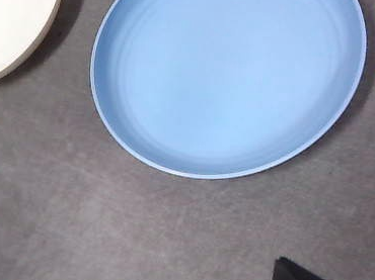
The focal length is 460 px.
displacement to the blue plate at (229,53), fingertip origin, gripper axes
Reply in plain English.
My fingers reach the blue plate at (229,53) once I move 8 cm to the right, 2 cm up and 26 cm forward.
